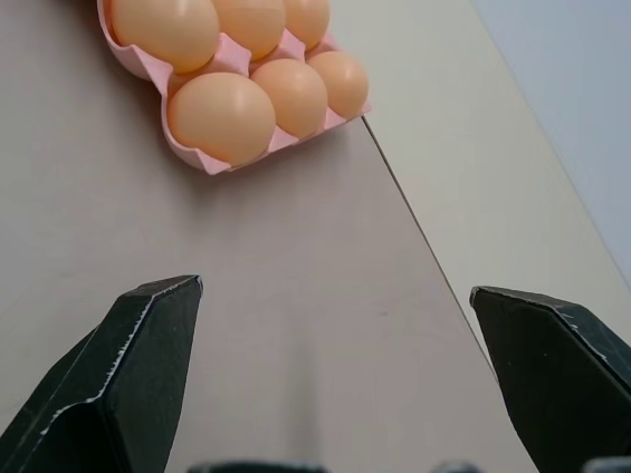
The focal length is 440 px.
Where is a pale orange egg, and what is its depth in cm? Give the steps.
Location: (200, 119)
Opposite edges: (175, 94), (272, 135)
Size in pixels = √((272 - 175)² + (135 - 94)²) = 105 px
Actual size ≈ 4.2 cm
Depth = focal length · actual size / size in pixels = 440 · 4.2 / 105 = 17.6 cm
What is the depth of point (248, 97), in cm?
18.2
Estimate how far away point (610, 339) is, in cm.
6.7
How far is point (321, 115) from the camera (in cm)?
22.7
